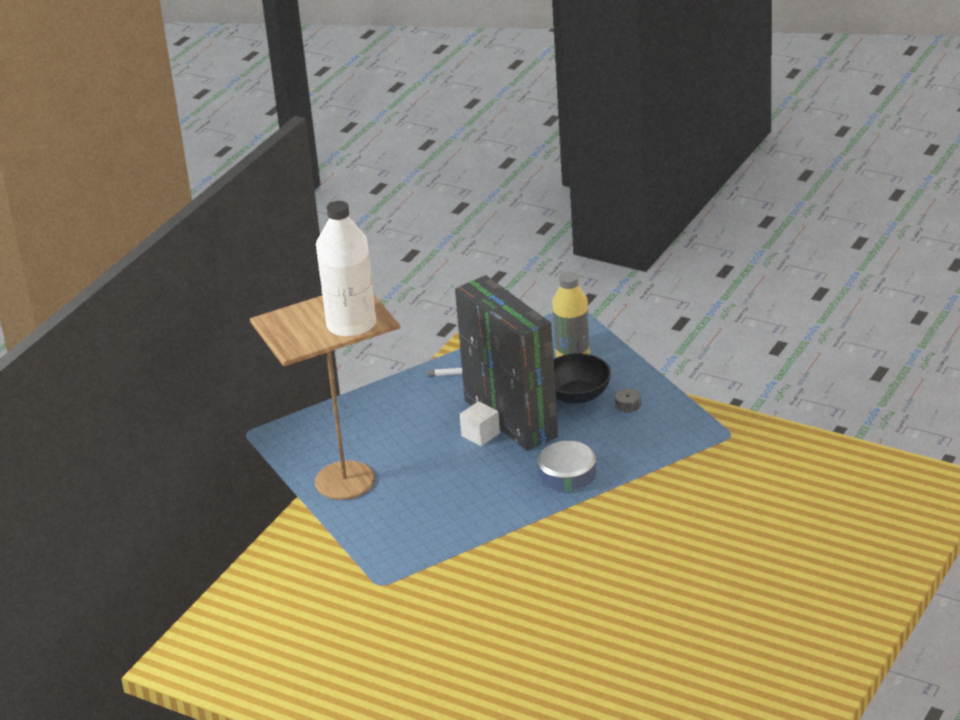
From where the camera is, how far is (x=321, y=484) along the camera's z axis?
3384mm

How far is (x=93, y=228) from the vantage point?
5.060 meters

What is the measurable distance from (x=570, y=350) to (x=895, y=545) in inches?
25.53

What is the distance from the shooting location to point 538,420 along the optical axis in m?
3.411

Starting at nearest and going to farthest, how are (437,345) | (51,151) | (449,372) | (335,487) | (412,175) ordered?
(335,487) < (449,372) < (51,151) < (437,345) < (412,175)

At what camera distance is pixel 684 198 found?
18.405 feet

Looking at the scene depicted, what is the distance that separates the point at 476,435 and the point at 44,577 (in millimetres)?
665

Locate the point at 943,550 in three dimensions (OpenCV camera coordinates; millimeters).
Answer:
(640, 263, 3183)

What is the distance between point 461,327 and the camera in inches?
136.07

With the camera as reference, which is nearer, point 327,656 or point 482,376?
point 327,656

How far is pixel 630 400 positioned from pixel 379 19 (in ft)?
11.141

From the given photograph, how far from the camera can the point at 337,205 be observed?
3121mm

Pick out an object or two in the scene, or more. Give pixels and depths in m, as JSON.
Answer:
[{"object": "bowl", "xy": [580, 377], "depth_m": 3.562}, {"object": "gear", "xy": [627, 400], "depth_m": 3.486}]

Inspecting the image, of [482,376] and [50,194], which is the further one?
[50,194]

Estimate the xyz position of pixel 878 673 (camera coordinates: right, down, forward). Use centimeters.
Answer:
(51.7, 40.7, 299.3)

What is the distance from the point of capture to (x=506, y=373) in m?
3.388

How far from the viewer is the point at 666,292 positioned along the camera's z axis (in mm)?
5440

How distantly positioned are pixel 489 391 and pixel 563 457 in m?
0.177
